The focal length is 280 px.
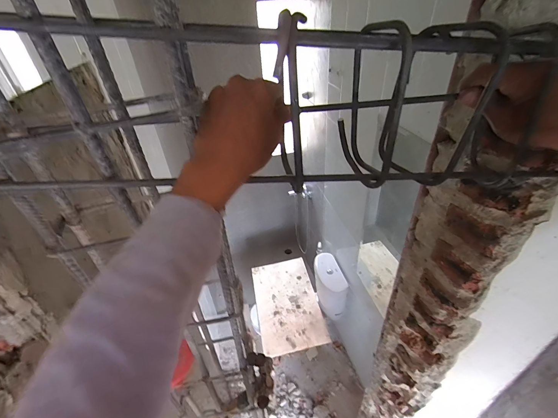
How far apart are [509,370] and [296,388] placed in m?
1.630

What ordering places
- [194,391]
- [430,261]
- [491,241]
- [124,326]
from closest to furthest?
[124,326], [491,241], [430,261], [194,391]

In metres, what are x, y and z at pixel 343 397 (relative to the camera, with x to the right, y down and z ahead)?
(0.469, 1.364, 2.035)

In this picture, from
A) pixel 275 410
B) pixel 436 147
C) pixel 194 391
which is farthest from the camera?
pixel 275 410

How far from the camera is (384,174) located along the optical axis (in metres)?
0.284

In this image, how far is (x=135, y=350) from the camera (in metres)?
0.177

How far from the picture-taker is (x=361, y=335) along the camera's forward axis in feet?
6.345

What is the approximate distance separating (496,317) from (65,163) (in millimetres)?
1209

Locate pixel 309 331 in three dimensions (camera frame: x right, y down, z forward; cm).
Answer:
(21.5, 86.7, 199.9)

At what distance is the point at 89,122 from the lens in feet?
0.766

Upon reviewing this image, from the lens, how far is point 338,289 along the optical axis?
76.87 inches

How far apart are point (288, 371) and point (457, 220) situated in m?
2.152

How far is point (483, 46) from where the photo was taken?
24.6cm

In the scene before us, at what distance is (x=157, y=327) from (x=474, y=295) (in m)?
0.507

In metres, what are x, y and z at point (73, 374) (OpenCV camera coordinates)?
(-0.115, 0.093, 0.159)

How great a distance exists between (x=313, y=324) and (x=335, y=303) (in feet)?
0.721

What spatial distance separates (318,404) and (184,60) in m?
2.364

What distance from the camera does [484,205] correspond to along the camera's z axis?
41.6cm

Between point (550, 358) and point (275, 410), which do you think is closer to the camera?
point (550, 358)

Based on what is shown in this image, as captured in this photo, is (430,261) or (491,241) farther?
(430,261)

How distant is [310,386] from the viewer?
211.1cm

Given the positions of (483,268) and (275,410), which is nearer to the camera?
(483,268)

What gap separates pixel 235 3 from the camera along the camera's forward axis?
1816 mm
